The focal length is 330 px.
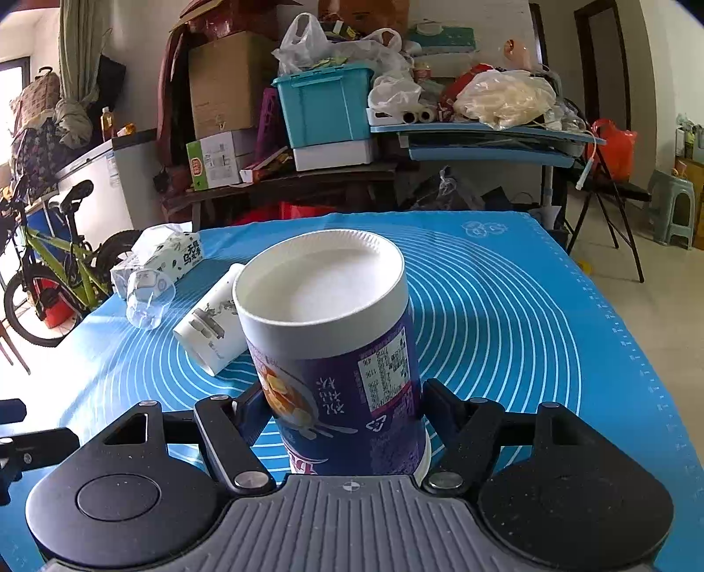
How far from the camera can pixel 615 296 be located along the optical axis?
1028mm

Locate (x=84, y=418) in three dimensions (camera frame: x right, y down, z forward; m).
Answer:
(-0.239, 0.097, 0.208)

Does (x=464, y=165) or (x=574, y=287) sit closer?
(x=574, y=287)

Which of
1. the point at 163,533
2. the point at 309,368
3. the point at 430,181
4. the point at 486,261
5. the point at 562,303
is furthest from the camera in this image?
the point at 430,181

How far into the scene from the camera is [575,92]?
6.991 feet

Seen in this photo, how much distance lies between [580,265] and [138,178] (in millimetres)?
1949

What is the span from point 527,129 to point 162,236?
0.93 m

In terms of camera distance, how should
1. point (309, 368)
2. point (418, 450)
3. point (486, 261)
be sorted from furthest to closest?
1. point (486, 261)
2. point (418, 450)
3. point (309, 368)

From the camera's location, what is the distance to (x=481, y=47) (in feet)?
3.17

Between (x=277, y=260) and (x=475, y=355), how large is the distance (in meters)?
0.18

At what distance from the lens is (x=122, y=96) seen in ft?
3.99

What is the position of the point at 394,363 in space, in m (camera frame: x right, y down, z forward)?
(0.012, 0.016, 0.096)

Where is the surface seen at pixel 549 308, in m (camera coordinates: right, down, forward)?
(0.186, -0.002, 0.270)

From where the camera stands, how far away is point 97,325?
1.150 ft

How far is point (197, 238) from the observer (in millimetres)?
462

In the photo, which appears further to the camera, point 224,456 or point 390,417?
point 390,417

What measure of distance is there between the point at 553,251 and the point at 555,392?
0.849 feet

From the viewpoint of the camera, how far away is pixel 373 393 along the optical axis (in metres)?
0.09

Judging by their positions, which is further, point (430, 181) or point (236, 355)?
point (430, 181)

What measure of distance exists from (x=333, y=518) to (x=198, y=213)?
4.547 feet

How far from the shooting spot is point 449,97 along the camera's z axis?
2.857ft

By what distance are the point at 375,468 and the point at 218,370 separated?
0.17 m

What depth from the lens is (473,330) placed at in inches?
10.25
